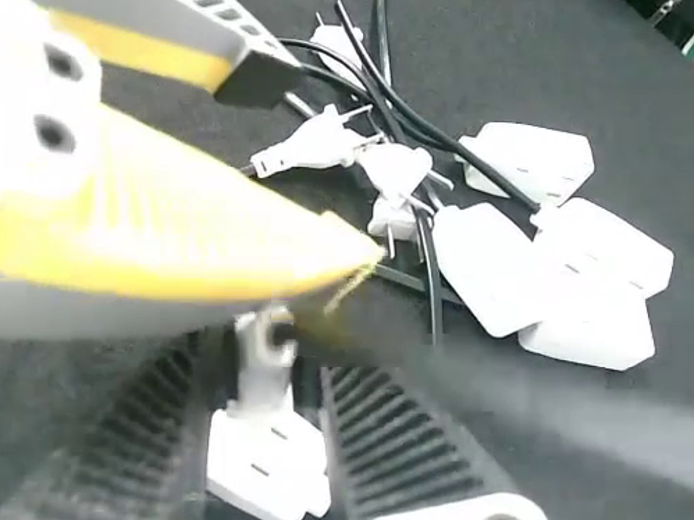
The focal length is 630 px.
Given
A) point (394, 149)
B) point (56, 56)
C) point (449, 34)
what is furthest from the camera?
point (449, 34)

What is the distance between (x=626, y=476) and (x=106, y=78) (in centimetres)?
25.8

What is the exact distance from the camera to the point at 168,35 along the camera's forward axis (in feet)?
0.376

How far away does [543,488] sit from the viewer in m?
0.234

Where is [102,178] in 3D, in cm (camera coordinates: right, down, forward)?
(-2.8, -0.9, 7.2)

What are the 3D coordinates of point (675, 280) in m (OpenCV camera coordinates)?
(0.154, 0.009, 0.309)

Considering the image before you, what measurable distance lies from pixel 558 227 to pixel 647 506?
0.363 ft

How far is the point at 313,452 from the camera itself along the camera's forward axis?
19.6 centimetres

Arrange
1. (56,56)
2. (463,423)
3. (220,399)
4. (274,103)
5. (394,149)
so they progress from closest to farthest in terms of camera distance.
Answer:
(56,56)
(220,399)
(274,103)
(463,423)
(394,149)

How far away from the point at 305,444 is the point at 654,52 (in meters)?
0.341

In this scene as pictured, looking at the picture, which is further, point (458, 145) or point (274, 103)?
point (458, 145)

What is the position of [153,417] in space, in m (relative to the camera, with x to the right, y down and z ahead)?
(-0.030, 0.024, 0.096)

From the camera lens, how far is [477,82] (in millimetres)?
331

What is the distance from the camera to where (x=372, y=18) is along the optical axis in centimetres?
32.9

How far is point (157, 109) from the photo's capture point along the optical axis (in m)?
0.256

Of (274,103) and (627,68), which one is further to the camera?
(627,68)

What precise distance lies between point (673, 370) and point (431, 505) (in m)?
0.237

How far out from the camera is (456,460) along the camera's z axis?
91 mm

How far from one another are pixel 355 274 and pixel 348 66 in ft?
0.690

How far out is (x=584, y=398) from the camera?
259 millimetres

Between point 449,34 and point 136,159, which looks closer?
point 136,159

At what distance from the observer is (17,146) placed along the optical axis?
5.7 centimetres

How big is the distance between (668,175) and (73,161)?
34.7cm
